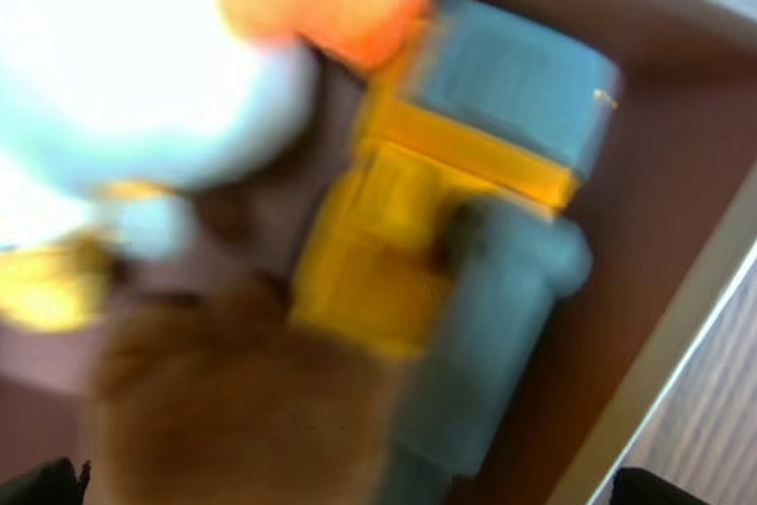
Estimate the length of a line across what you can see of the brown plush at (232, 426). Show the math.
Real span ≈ 8.2 cm
Endpoints: (93, 420), (386, 433)
Apparent span = √((386 - 93)² + (433 - 420)²) = 293 px
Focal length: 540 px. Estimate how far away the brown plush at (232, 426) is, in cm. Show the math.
Depth = focal length · real span / apparent span = 540 · 8.2 / 293 = 15.1 cm
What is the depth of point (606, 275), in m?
0.149
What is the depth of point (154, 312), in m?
0.165
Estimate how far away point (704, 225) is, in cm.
11.9
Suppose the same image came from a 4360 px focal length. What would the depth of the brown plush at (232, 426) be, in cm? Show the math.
Depth = focal length · real span / apparent span = 4360 · 8.2 / 293 = 122.0 cm
